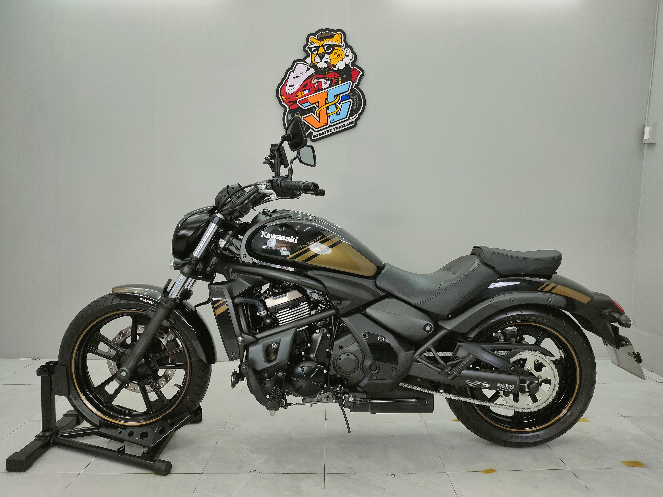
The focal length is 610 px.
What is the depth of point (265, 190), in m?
2.107
